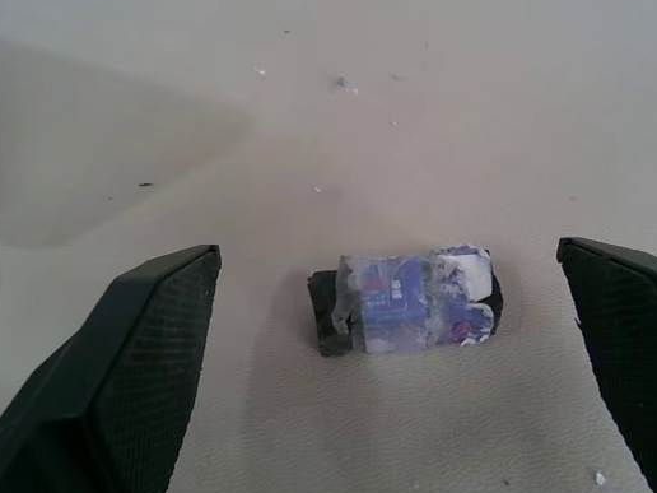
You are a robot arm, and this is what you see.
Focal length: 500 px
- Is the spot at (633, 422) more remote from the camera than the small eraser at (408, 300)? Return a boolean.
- False
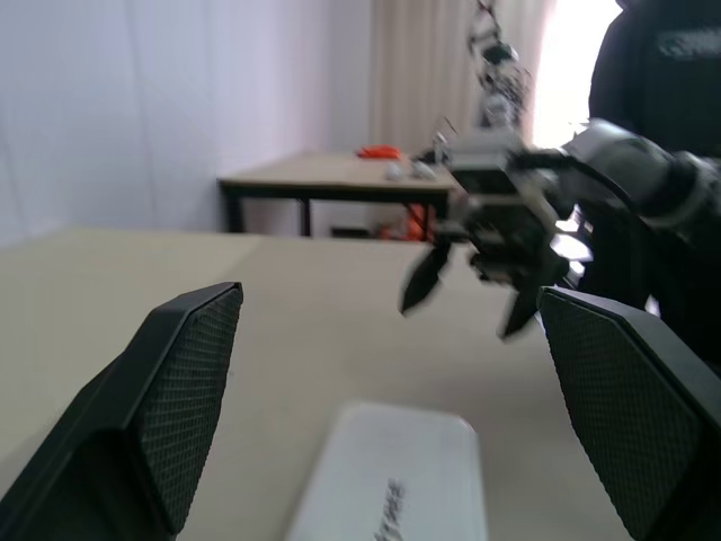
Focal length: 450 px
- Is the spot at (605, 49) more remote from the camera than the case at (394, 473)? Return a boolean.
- True
